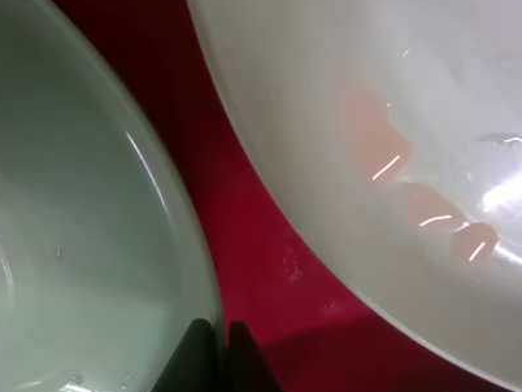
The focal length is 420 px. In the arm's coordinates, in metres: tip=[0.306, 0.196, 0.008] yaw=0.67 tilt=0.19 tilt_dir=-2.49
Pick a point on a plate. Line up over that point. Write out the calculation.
Plate: pixel (14, 296)
Going straight down, the gripper lands at: (226, 304)
Gap right in the image ≈ -0.061 m
Gap up in the image ≈ -0.008 m
Image right, in the arm's axes = (cos(yaw), sin(yaw)) = (cos(0.67), sin(0.67)) = (0.784, 0.621)
Image up, in the arm's axes = (-sin(yaw), cos(yaw)) = (-0.621, 0.784)
Move = gap right * image right + gap up * image up = -0.061 * (0.784, 0.621) + (-0.008) * (-0.621, 0.784) = (-0.043, -0.044) m
New position = tip + move = (0.306, 0.196) + (-0.043, -0.044) = (0.263, 0.152) m
Distance to move = sqrt((-0.043)^2 + (-0.044)^2) = 0.062 m
Lined up before the move (within 0.02 m)? 0.062 >= 0.02, so no
